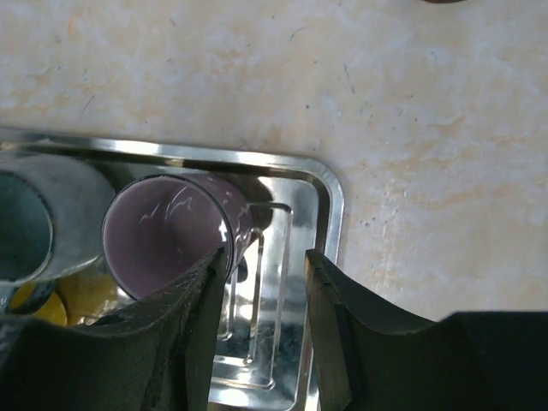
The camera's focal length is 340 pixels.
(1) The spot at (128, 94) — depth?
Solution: About 11.3 in.
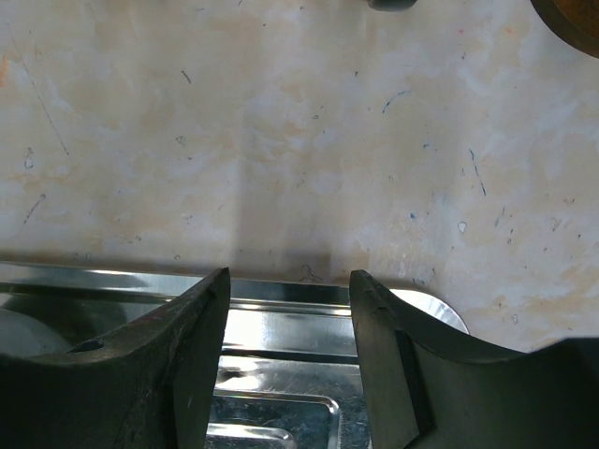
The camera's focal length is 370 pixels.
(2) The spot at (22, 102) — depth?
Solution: About 7.1 in.
